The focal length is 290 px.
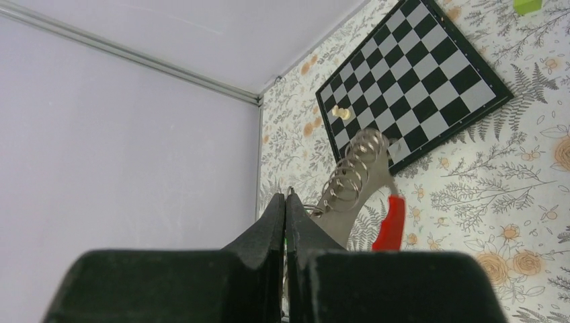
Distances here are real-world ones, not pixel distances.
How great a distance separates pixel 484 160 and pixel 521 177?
51 mm

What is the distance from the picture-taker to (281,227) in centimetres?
10.0

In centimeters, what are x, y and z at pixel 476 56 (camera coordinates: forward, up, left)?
(42.8, 16.2, -28.0)

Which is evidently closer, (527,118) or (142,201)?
(527,118)

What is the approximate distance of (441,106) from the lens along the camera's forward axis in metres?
0.459

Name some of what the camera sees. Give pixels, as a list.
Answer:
- rings [352, 176]

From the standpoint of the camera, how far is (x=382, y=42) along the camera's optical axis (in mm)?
589

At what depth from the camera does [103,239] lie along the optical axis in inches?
29.05

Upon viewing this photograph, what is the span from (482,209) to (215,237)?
73.0 centimetres

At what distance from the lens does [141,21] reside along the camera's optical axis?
2.555 ft

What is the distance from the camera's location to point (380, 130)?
0.549 metres

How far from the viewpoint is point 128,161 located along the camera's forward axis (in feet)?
2.687

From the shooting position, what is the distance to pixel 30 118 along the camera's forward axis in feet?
2.342

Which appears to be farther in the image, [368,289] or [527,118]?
[527,118]

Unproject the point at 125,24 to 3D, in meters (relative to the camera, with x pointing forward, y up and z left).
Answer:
(0.789, 0.384, 0.446)

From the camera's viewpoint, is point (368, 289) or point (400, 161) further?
point (400, 161)

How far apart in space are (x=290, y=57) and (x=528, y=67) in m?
0.650

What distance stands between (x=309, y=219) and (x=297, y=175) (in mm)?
666
